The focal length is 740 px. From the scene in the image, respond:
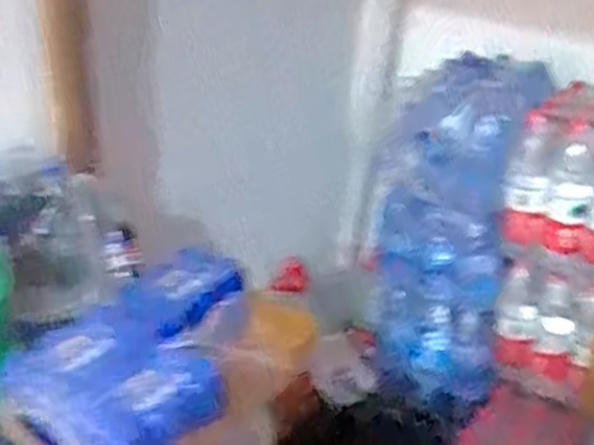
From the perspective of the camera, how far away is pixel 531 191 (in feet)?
4.760

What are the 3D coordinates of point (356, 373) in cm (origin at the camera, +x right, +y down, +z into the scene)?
(9.3, 23.7, 116.8)

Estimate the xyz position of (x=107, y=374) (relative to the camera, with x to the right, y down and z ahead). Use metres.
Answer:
(-0.238, 0.192, 0.932)

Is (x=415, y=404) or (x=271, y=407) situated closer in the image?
(x=271, y=407)

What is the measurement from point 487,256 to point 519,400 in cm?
31.3

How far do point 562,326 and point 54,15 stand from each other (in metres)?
1.164

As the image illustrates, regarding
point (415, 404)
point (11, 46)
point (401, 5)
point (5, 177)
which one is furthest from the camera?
point (401, 5)

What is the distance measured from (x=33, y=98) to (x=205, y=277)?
1.153 feet

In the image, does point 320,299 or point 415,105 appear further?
point 320,299

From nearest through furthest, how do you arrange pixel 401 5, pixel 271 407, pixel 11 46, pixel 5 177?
pixel 11 46 → pixel 271 407 → pixel 5 177 → pixel 401 5

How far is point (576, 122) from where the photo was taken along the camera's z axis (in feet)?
4.540

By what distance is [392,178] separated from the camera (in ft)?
5.382

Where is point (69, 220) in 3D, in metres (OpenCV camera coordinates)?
(-0.359, -0.004, 1.165)

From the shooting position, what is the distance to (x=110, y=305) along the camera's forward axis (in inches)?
41.44

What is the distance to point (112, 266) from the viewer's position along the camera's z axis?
1243mm

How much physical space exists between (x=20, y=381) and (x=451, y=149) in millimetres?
958

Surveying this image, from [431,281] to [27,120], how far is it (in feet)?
3.019

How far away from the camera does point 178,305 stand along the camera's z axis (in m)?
1.039

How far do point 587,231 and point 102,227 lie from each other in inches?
35.21

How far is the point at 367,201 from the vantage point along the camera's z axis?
1.726m

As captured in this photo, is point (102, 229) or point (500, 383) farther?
point (500, 383)

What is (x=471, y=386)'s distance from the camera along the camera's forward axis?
63.96 inches

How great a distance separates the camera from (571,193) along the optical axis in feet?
4.704
